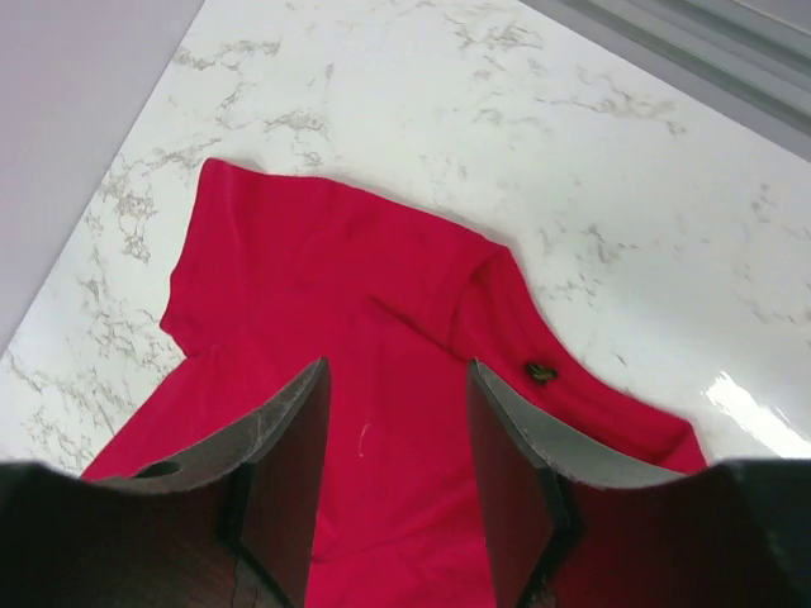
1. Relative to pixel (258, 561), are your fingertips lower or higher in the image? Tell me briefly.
The fingertips are higher in the image.
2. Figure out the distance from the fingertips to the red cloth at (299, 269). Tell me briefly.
About 257 millimetres.
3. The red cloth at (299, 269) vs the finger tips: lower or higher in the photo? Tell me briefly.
In the photo, the red cloth at (299, 269) appears higher than the finger tips.
